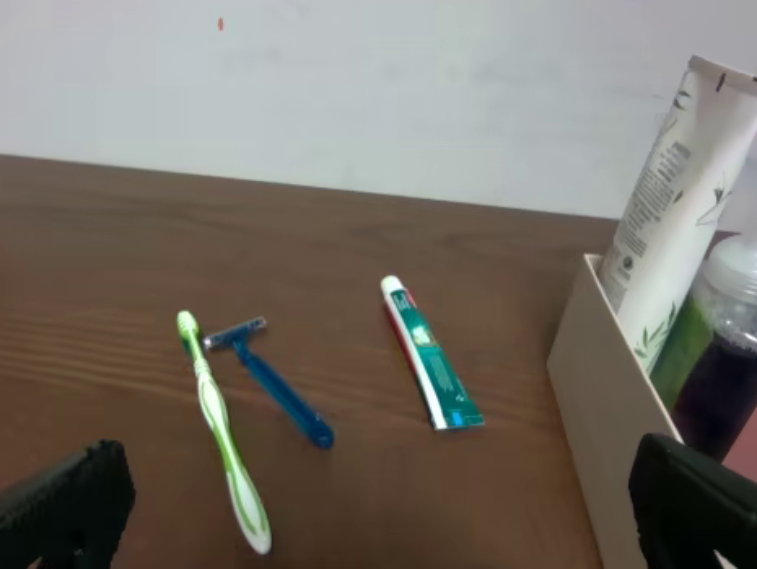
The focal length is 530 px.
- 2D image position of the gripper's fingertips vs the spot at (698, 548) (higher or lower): higher
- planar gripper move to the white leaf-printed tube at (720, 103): right 0.164 m, up 0.037 m
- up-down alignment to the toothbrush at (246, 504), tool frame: down 0.139 m
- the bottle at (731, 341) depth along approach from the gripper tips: 0.156 m
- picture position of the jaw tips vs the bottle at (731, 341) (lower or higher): lower
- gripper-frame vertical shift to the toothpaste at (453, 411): down 0.144 m
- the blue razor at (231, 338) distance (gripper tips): 0.290 m
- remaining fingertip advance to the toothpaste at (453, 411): 0.183 m
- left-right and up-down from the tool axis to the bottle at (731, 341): right 0.186 m, down 0.076 m
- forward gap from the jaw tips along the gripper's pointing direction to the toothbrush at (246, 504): 0.110 m
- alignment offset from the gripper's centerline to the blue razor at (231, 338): left 0.095 m, down 0.129 m
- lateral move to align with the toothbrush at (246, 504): left 0.059 m
